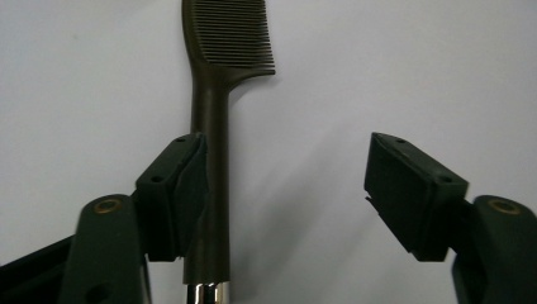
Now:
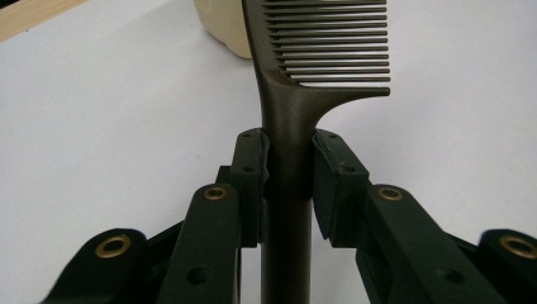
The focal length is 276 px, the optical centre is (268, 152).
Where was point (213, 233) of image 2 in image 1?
on the gripper
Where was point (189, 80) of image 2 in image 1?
out of view
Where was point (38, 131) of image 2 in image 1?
out of view
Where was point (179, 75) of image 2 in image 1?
out of view
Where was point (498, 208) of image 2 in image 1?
[397, 70]
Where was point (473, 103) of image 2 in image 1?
out of view
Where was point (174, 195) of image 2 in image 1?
[41, 77]
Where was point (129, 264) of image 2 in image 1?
on the gripper
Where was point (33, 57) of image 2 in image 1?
out of view
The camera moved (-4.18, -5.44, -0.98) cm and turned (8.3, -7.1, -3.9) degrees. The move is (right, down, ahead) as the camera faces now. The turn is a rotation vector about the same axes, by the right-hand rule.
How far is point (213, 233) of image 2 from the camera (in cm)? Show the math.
Same point in image 1: it moves with the camera, so can't triangulate
Estimated depth ≈ 5.8 cm
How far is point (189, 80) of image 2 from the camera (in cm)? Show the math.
Same point in image 1: out of view, so can't triangulate
Estimated depth ≈ 22.5 cm
